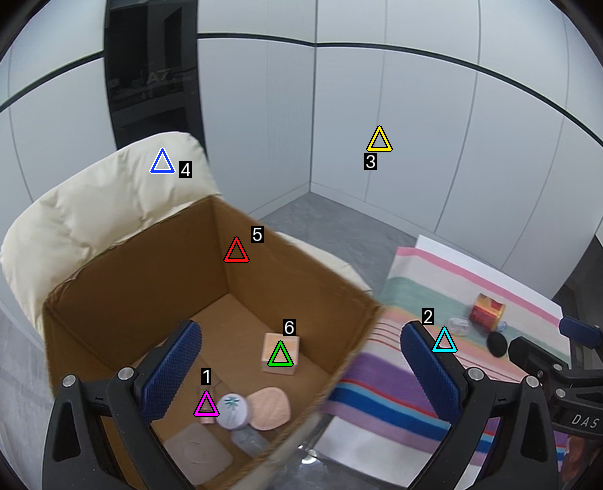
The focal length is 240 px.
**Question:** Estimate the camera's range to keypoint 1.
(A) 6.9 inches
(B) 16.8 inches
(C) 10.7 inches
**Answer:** (C) 10.7 inches

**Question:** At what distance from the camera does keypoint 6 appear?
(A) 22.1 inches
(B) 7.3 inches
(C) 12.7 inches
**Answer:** (C) 12.7 inches

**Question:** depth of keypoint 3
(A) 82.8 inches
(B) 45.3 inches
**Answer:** (B) 45.3 inches

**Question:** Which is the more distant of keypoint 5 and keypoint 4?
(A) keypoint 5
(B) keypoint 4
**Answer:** (B) keypoint 4

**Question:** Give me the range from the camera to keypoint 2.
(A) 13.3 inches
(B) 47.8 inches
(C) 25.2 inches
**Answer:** (A) 13.3 inches

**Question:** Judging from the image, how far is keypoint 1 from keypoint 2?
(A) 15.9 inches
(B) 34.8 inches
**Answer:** (A) 15.9 inches

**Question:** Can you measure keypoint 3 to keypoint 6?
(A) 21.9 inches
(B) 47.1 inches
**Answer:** (B) 47.1 inches

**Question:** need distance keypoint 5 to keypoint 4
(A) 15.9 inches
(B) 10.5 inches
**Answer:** (B) 10.5 inches

